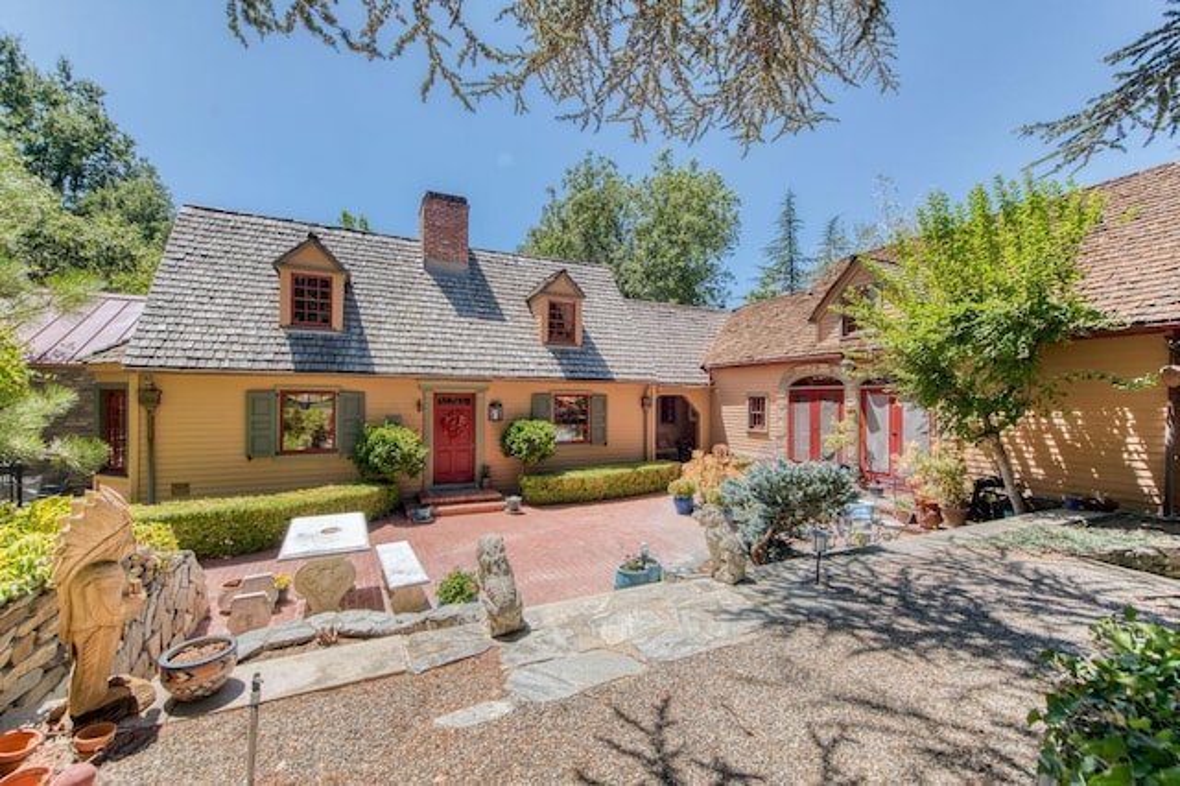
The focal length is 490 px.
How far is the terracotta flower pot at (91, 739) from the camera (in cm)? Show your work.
Edge pixels: (75, 755), (117, 725)
Physical span ≈ 30.0 cm
Span in pixels = √((117 - 75)² + (755 - 725)²) = 52 px
Depth = focal length × physical span / span in pixels = 490 × 30.0 / 52 = 282.7 cm
